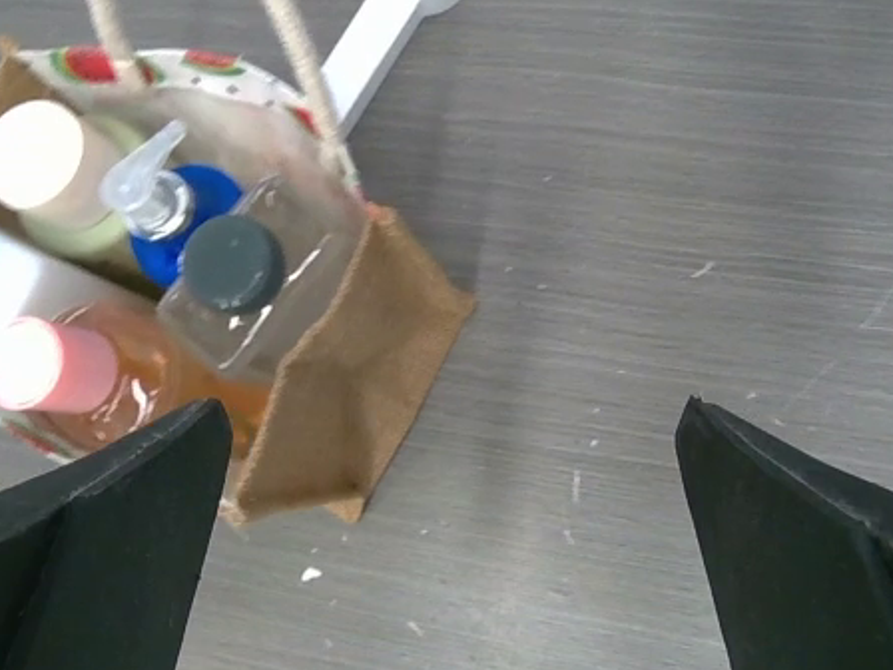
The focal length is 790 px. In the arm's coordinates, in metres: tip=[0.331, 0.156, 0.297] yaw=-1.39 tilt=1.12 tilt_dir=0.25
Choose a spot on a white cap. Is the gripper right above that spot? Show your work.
White cap: at (44, 160)
Going straight down, the gripper lands at: (537, 482)
Offset right in the picture ≈ -0.193 m
Offset up in the picture ≈ 0.127 m
Picture right, in the arm's axes = (cos(yaw), sin(yaw)) = (cos(-1.39), sin(-1.39)) = (0.180, -0.984)
Picture up, in the arm's axes = (-sin(yaw), cos(yaw)) = (0.984, 0.180)
Move = offset right × picture right + offset up × picture up = -0.193 × (0.180, -0.984) + 0.127 × (0.984, 0.180) = (0.090, 0.213) m
Target = tip + move = (0.331, 0.156) + (0.090, 0.213) = (0.421, 0.369) m
Distance to move = √(0.090² + 0.213²) = 0.231 m
Lined up (within 0.02 m)? 0.231 ≥ 0.02, so no
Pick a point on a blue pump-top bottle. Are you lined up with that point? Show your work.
Blue pump-top bottle: at (164, 204)
Going straight down, the gripper lands at: (537, 482)
Offset right in the picture ≈ -0.131 m
Offset up in the picture ≈ 0.099 m
Picture right, in the arm's axes = (cos(yaw), sin(yaw)) = (cos(-1.39), sin(-1.39)) = (0.180, -0.984)
Picture up, in the arm's axes = (-sin(yaw), cos(yaw)) = (0.984, 0.180)
Move = offset right × picture right + offset up × picture up = -0.131 × (0.180, -0.984) + 0.099 × (0.984, 0.180) = (0.074, 0.147) m
Target = tip + move = (0.331, 0.156) + (0.074, 0.147) = (0.405, 0.303) m
Distance to move = √(0.074² + 0.147²) = 0.165 m
Lined up (within 0.02 m)? 0.165 ≥ 0.02, so no
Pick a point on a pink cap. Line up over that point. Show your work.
Pink cap: at (44, 365)
Going straight down, the gripper lands at: (537, 482)
Offset right in the picture ≈ -0.146 m
Offset up in the picture ≈ 0.029 m
Picture right, in the arm's axes = (cos(yaw), sin(yaw)) = (cos(-1.39), sin(-1.39)) = (0.180, -0.984)
Picture up, in the arm's axes = (-sin(yaw), cos(yaw)) = (0.984, 0.180)
Move = offset right × picture right + offset up × picture up = -0.146 × (0.180, -0.984) + 0.029 × (0.984, 0.180) = (0.002, 0.149) m
Target = tip + move = (0.331, 0.156) + (0.002, 0.149) = (0.333, 0.305) m
Distance to move = √(0.002² + 0.149²) = 0.149 m
Already lined up (within 0.02 m)? 0.149 ≥ 0.02, so no
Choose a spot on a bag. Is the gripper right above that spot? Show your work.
Bag: at (355, 383)
Going straight down, the gripper lands at: (537, 482)
Offset right in the picture ≈ -0.078 m
Offset up in the picture ≈ 0.042 m
Picture right, in the arm's axes = (cos(yaw), sin(yaw)) = (cos(-1.39), sin(-1.39)) = (0.180, -0.984)
Picture up, in the arm's axes = (-sin(yaw), cos(yaw)) = (0.984, 0.180)
Move = offset right × picture right + offset up × picture up = -0.078 × (0.180, -0.984) + 0.042 × (0.984, 0.180) = (0.027, 0.084) m
Target = tip + move = (0.331, 0.156) + (0.027, 0.084) = (0.358, 0.240) m
Distance to move = √(0.027² + 0.084²) = 0.088 m
Lined up (within 0.02 m)? 0.088 ≥ 0.02, so no
